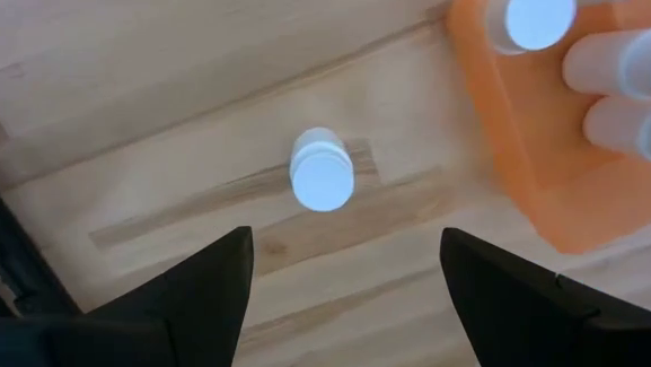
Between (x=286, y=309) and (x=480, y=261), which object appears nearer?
(x=480, y=261)

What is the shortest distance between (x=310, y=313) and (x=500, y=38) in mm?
254

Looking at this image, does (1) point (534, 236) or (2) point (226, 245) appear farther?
(1) point (534, 236)

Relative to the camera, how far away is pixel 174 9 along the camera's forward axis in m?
0.24

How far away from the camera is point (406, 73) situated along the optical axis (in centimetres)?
26.6

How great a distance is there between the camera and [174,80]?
25.7 centimetres

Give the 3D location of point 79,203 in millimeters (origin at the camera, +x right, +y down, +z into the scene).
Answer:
(-193, 16, 279)

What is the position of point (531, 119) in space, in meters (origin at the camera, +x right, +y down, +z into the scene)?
(0.156, -0.049, 0.278)

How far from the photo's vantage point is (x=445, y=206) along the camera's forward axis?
0.979ft

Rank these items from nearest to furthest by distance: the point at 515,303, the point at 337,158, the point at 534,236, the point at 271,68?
1. the point at 515,303
2. the point at 337,158
3. the point at 271,68
4. the point at 534,236

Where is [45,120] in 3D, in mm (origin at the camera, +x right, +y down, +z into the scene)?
(-205, -46, 259)

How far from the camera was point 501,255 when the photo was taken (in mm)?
86

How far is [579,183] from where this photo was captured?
300 mm

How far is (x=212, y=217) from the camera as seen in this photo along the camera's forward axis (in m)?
0.29

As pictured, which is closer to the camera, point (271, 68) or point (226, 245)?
point (226, 245)

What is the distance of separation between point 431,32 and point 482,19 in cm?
5.1

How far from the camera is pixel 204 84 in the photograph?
25.9 cm

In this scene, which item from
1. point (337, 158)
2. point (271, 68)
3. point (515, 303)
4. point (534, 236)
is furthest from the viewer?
point (534, 236)

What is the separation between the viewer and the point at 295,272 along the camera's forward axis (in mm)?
310

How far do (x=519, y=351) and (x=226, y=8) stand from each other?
253 millimetres

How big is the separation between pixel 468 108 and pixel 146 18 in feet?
0.78

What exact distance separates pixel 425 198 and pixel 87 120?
264 millimetres

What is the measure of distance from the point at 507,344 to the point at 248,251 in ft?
0.21
